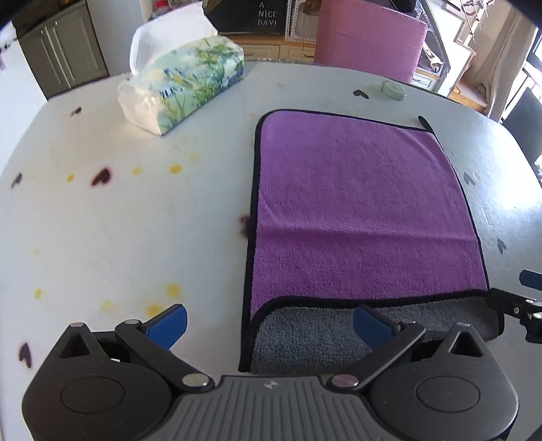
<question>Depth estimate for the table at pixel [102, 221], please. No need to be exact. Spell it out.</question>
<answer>twenty-three centimetres</answer>
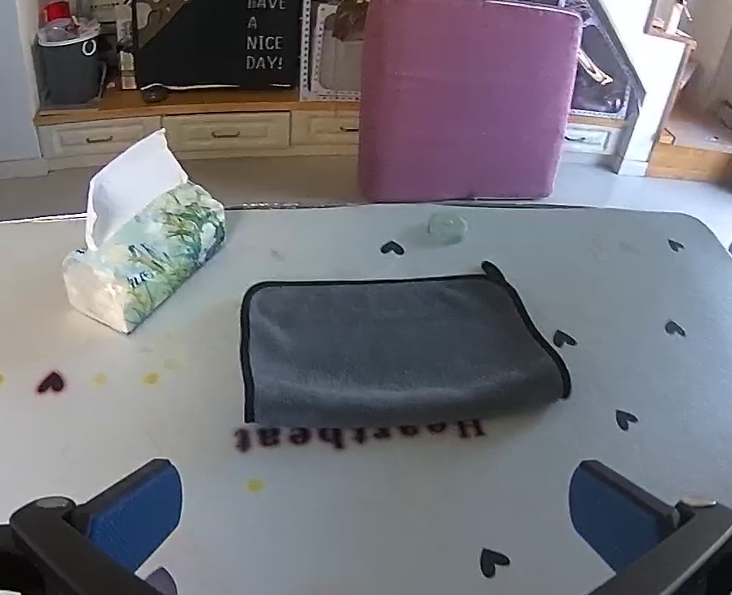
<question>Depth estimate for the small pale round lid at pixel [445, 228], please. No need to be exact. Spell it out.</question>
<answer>seventy-four centimetres</answer>
